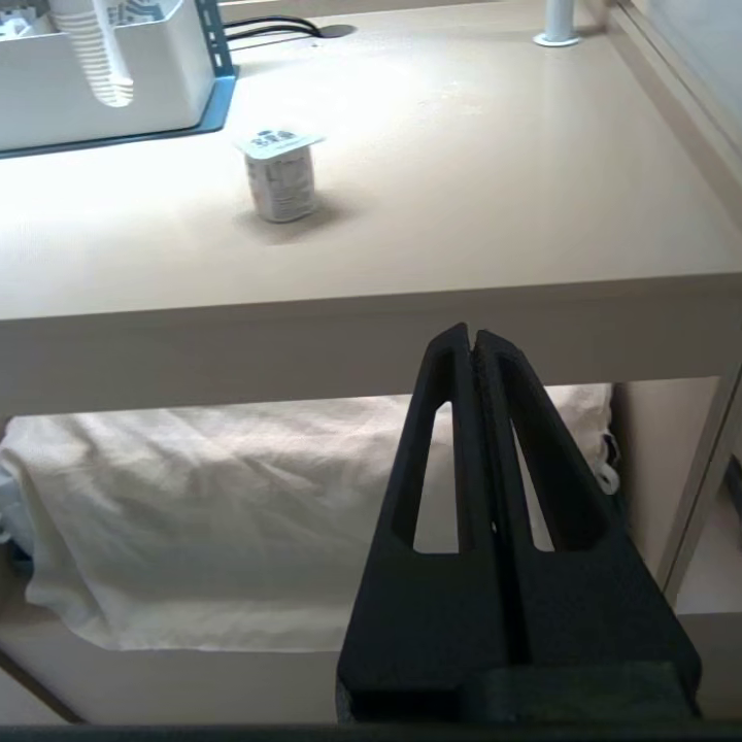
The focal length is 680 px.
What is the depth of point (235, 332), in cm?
47.1
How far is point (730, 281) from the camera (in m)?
0.44
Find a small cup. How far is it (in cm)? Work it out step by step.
Location: (279, 174)
Edges: (275, 223), (279, 129)
Apparent span = √((279 - 275)² + (223 - 129)²) = 94 px
Actual span ≈ 6.9 cm
Distance from the camera = focal length × actual span / apparent span = 680 × 6.9 / 94 = 49.9 cm
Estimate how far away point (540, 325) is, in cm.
46.7
